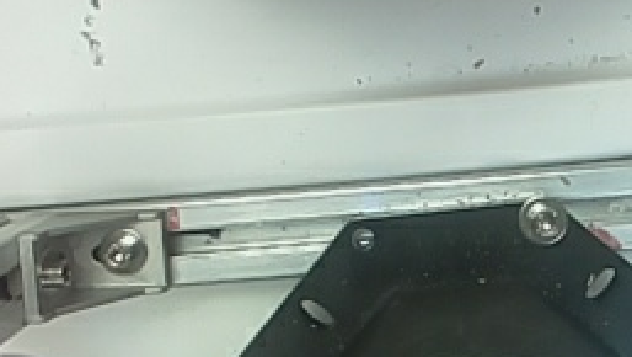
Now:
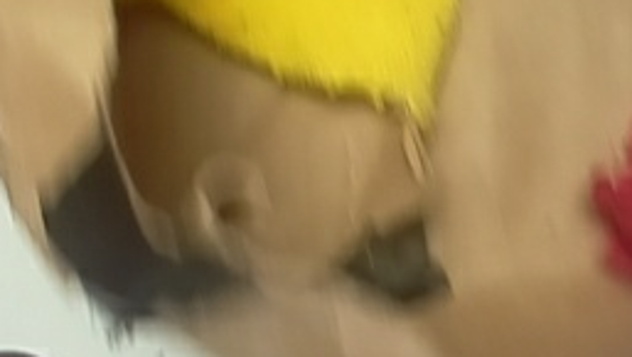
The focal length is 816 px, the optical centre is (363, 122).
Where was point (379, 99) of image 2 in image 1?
out of view
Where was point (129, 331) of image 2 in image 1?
out of view
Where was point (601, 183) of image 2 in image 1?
out of view
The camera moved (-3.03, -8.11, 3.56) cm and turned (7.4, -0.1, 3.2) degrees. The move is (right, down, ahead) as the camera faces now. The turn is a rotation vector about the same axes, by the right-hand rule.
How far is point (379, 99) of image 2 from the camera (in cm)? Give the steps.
In image 1: out of view, so can't triangulate
Depth by eye ≈ 21.9 cm
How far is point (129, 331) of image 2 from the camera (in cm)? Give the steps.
In image 1: out of view, so can't triangulate
Depth by eye ≈ 23.1 cm
